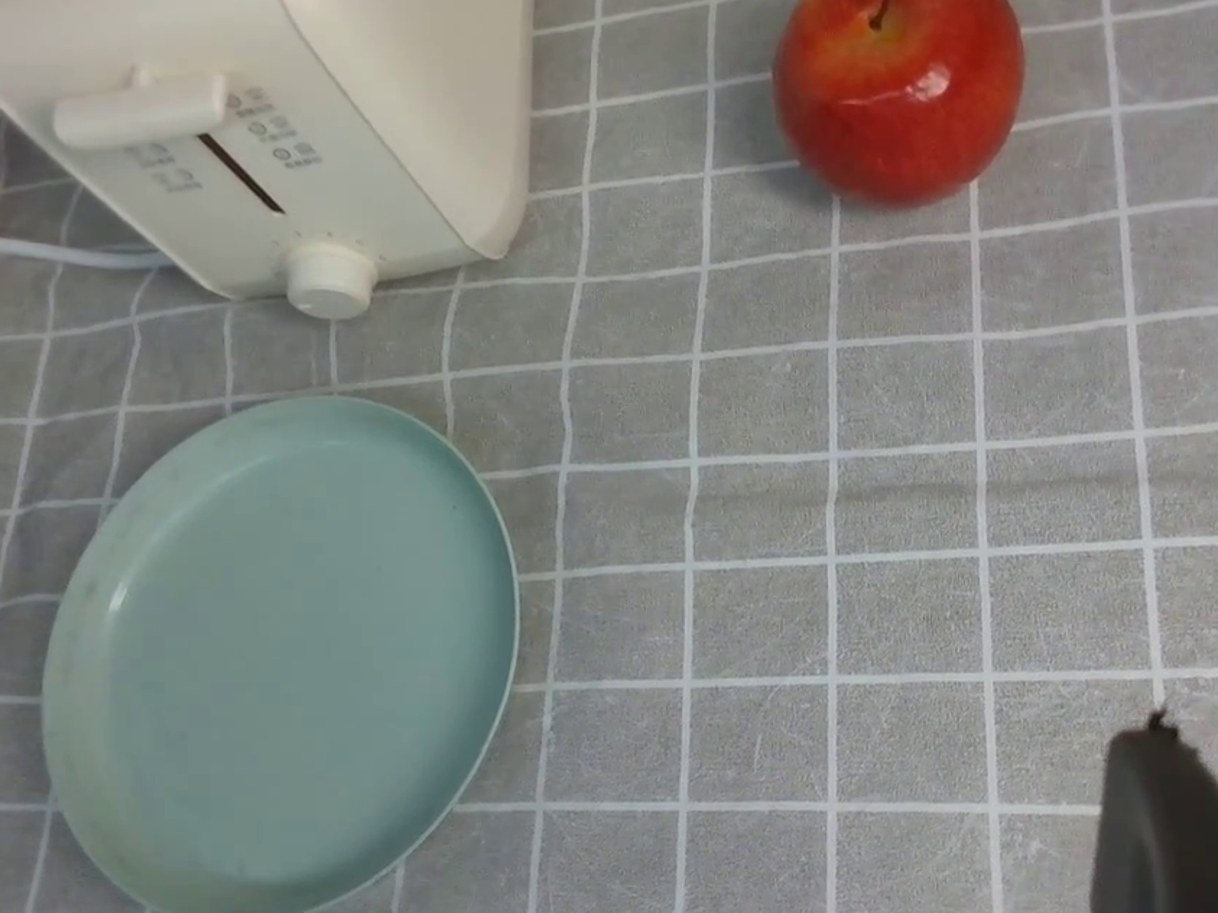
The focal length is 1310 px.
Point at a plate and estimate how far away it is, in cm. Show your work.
Location: (285, 634)
Edges: (128, 894), (429, 430)
Apparent size = √((429 - 128)² + (894 - 430)²) = 553 px
Real size ≈ 18.7 cm
Depth = focal length × real size / apparent size = 1310 × 18.7 / 553 = 44.3 cm
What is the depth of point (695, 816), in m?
0.411
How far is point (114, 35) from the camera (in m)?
0.372
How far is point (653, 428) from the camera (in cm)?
46.1
